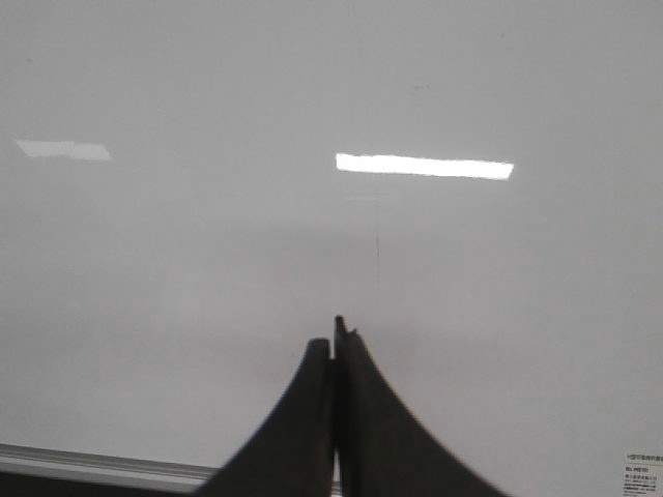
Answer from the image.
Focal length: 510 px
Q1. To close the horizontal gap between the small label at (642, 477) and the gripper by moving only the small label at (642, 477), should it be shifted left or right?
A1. left

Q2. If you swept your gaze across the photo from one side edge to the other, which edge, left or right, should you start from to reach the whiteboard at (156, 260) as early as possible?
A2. left

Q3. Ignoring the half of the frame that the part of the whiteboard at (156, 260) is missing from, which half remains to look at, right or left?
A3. left

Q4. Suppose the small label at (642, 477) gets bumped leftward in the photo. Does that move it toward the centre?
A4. yes

